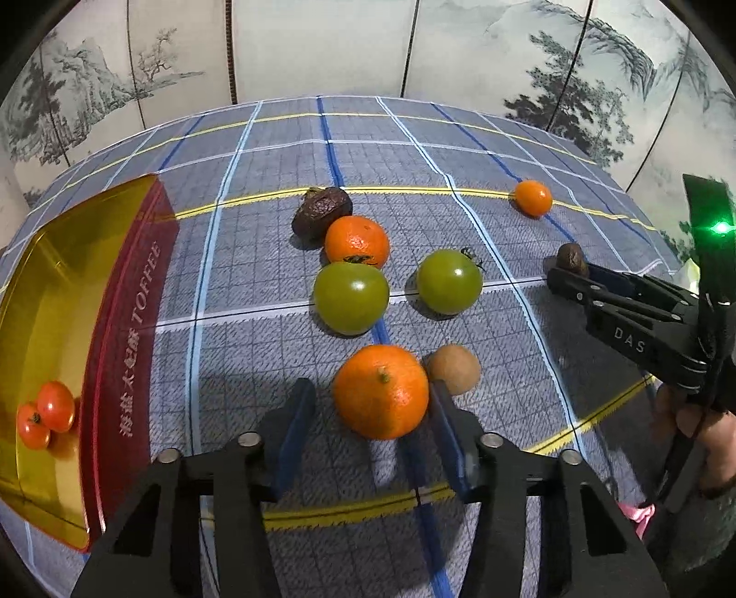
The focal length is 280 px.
distance from camera to the spot at pixel <250, 165>?
(A) 4 inches (B) 6 inches (C) 9 inches
C
If you stretched a string from the spot at pixel <394, 354> straight to the spot at pixel <549, 216>, how long would it be?
(A) 7 inches (B) 10 inches
B
what depth is the spot at pixel <370, 425> at
(A) 7 inches (B) 4 inches
B
How far is the spot at pixel <549, 216> from me, looking through this camera?
(A) 17 inches (B) 54 inches (C) 30 inches (D) 9 inches
D
What is the depth value of the spot at pixel <394, 354>?
(A) 4 inches (B) 9 inches (C) 19 inches (D) 2 inches
A
the depth at the spot at pixel <257, 461>?
(A) 3 inches (B) 5 inches
A
Let me know the depth of the spot at pixel <592, 401>.
(A) 3 inches (B) 5 inches (C) 15 inches (D) 9 inches
B
